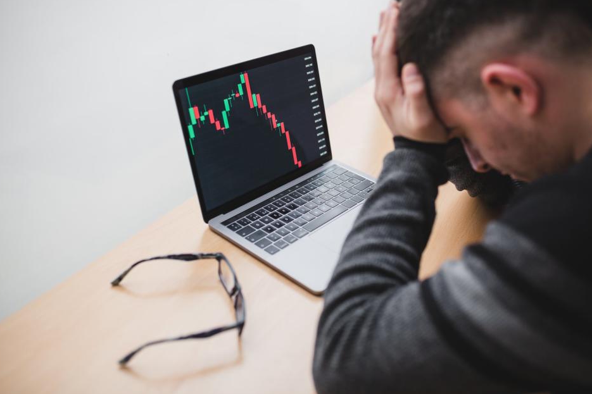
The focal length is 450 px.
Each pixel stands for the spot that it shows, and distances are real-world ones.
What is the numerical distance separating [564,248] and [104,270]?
69cm

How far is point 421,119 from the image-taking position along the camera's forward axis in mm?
599

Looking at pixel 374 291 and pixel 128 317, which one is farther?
pixel 128 317

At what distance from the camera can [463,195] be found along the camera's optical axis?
89 cm

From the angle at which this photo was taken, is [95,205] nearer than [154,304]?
No

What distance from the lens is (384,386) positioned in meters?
0.45

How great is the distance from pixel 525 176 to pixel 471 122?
0.35ft

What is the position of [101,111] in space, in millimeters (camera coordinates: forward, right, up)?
(958, -412, 181)

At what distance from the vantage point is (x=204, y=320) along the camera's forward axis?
2.15ft

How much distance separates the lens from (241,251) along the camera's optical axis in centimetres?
79

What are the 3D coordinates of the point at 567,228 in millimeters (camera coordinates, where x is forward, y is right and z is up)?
(384, 230, -27)

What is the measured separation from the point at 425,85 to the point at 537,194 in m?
0.22

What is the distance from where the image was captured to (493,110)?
53 cm

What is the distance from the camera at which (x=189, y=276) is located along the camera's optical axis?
0.74 metres

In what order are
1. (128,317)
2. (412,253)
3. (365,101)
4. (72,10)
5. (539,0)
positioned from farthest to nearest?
(365,101)
(72,10)
(128,317)
(412,253)
(539,0)

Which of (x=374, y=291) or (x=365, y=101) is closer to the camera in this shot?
(x=374, y=291)

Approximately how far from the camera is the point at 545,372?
15.6 inches

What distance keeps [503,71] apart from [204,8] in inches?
32.3

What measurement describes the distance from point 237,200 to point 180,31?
46 centimetres

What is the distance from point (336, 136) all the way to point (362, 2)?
0.81 metres

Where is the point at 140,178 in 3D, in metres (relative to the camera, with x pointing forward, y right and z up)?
(1.09, -0.38, 0.04)

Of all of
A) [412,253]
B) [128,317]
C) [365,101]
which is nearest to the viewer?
[412,253]

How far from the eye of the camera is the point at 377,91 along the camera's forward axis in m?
0.65
